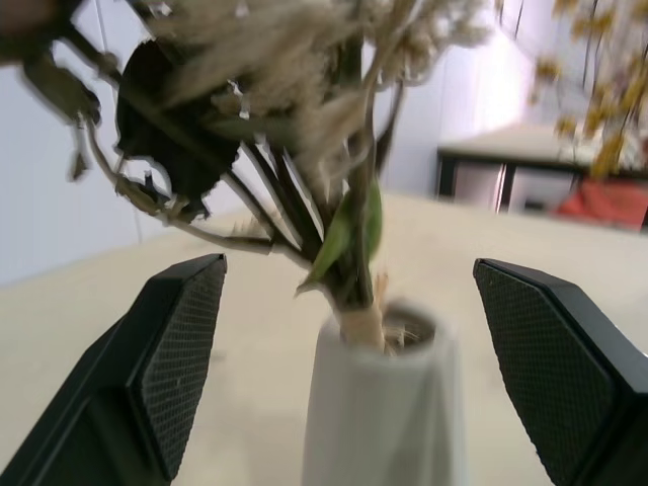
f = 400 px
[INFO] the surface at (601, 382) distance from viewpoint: 60 millimetres
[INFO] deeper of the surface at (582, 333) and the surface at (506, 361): The surface at (506, 361)
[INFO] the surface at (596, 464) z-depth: 62 millimetres
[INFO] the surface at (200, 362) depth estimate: 84 millimetres
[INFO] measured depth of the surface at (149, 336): 64 millimetres
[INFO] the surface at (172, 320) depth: 68 millimetres
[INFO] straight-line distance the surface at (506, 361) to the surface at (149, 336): 74 millimetres
